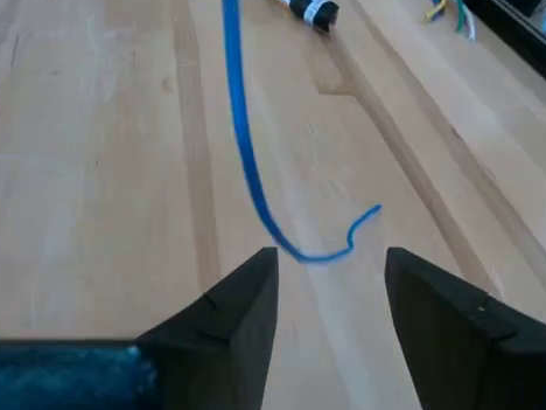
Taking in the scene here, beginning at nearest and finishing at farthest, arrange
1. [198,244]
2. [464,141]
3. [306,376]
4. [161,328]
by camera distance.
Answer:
[161,328] < [306,376] < [198,244] < [464,141]

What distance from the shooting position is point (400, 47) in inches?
12.02

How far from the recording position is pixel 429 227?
0.615ft

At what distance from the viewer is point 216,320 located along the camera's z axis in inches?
2.51

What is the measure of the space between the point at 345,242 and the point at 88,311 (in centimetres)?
10.7

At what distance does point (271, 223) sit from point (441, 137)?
13.7 centimetres

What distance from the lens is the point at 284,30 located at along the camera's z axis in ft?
0.942

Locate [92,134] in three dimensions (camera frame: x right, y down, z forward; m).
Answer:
(-0.087, -0.034, 0.188)

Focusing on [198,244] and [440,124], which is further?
[440,124]

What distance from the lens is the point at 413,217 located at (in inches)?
7.46

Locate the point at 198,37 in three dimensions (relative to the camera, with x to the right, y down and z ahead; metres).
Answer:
(-0.050, -0.114, 0.260)

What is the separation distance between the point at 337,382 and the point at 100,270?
9.8cm

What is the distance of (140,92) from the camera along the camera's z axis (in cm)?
21.4

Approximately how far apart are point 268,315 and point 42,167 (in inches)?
5.50

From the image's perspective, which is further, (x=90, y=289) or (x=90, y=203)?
(x=90, y=203)

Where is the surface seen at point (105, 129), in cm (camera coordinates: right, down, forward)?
(-8.3, -3.8, 19.3)

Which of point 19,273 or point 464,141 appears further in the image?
point 464,141

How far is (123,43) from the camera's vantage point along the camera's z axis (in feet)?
0.789

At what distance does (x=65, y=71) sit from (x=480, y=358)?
236 mm

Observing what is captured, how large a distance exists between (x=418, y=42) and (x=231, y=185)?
23.6 centimetres

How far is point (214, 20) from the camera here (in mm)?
278

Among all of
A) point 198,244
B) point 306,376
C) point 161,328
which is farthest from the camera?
point 198,244

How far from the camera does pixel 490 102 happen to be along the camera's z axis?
0.276m
